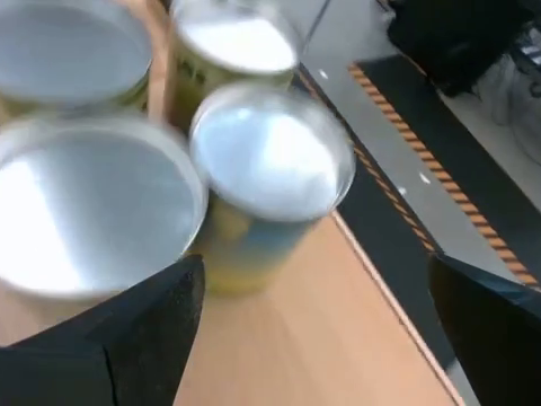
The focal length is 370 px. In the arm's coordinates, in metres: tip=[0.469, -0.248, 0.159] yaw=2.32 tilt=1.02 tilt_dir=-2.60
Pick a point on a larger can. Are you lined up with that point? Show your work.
Larger can: pixel (51, 54)
Spot straight below the gripper: (240, 356)
Offset right in the picture ≈ -0.101 m
Offset up in the picture ≈ 0.075 m
Picture right, in the arm's axes = (cos(yaw), sin(yaw)) = (cos(2.32), sin(2.32)) = (-0.681, 0.732)
Picture up, in the arm's axes = (-sin(yaw), cos(yaw)) = (-0.732, -0.681)
Move = offset right * picture right + offset up * picture up = -0.101 * (-0.681, 0.732) + 0.075 * (-0.732, -0.681) = (0.014, -0.125) m
New position = tip + move = (0.469, -0.248) + (0.014, -0.125) = (0.483, -0.373) m
Length of the move = sqrt(0.014^2 + (-0.125)^2) = 0.126 m
Lined up (within 0.02 m)? 0.126 >= 0.02, so no
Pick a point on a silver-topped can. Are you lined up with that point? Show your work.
Silver-topped can: pixel (81, 195)
Spot straight below the gripper: (240, 356)
Offset right in the picture ≈ -0.074 m
Offset up in the picture ≈ 0.018 m
Picture right, in the arm's axes = (cos(yaw), sin(yaw)) = (cos(2.32), sin(2.32)) = (-0.681, 0.732)
Picture up, in the arm's axes = (-sin(yaw), cos(yaw)) = (-0.732, -0.681)
Move = offset right * picture right + offset up * picture up = -0.074 * (-0.681, 0.732) + 0.018 * (-0.732, -0.681) = (0.037, -0.066) m
New position = tip + move = (0.469, -0.248) + (0.037, -0.066) = (0.506, -0.314) m
Length of the move = sqrt(0.037^2 + (-0.066)^2) = 0.076 m
Lined up (within 0.02 m)? 0.076 >= 0.02, so no
